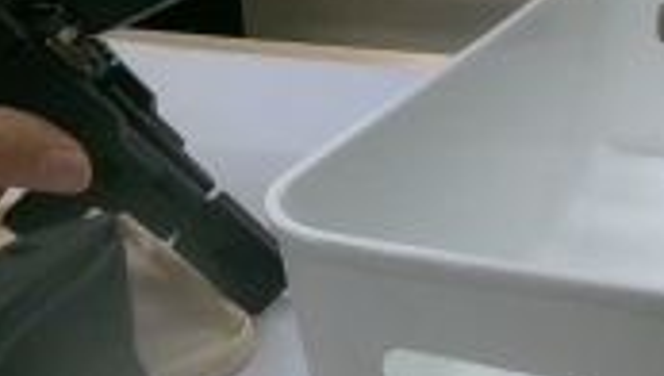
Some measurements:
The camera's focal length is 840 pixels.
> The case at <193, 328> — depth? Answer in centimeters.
30.5
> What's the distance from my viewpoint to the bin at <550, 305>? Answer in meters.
0.129
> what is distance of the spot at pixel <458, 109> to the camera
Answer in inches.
9.3
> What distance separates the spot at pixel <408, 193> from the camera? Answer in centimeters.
21.5
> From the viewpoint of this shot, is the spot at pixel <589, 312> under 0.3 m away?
yes
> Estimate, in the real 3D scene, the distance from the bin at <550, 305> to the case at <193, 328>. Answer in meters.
0.197
